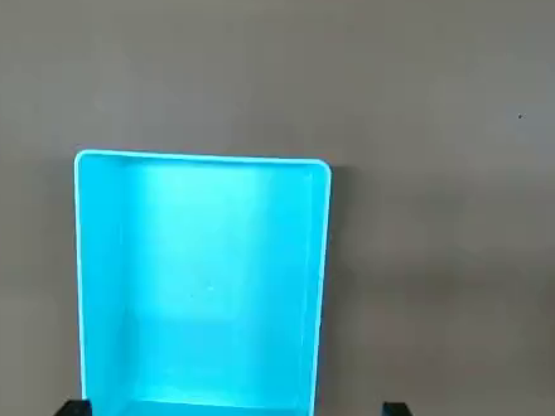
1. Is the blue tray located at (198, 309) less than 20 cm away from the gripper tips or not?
No.
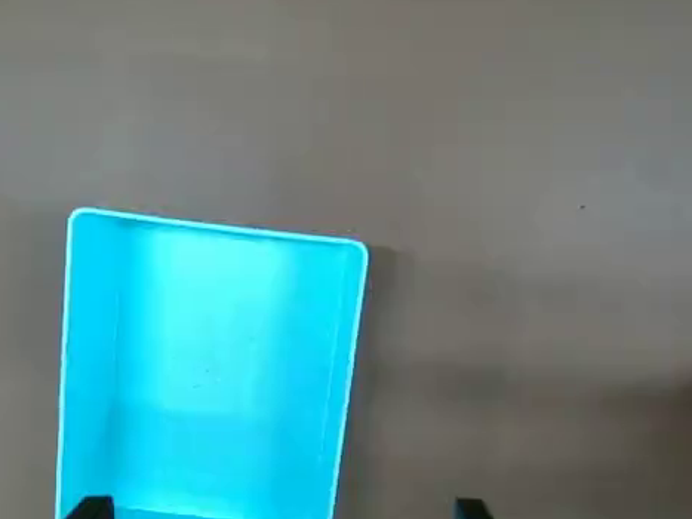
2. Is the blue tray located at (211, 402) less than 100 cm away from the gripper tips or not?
Yes.
